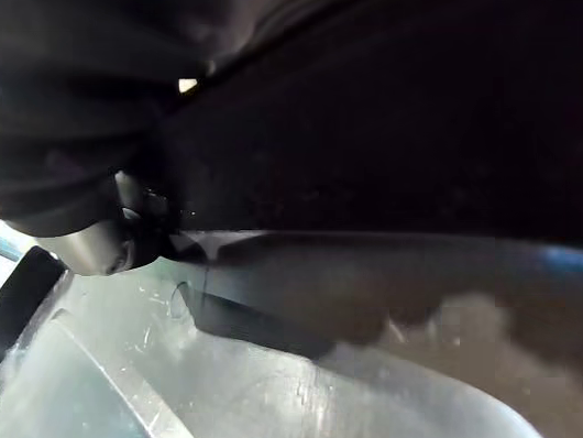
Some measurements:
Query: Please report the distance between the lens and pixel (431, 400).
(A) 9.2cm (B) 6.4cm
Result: (B)
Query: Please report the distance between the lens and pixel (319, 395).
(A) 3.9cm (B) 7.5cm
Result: (B)
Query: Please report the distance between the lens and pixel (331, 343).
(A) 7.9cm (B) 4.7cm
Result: (A)
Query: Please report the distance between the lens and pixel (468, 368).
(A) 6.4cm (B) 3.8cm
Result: (A)
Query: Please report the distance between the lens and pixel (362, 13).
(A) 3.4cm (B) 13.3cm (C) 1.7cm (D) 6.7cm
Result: (D)
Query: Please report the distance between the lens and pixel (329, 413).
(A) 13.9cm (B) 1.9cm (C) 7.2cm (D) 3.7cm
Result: (C)
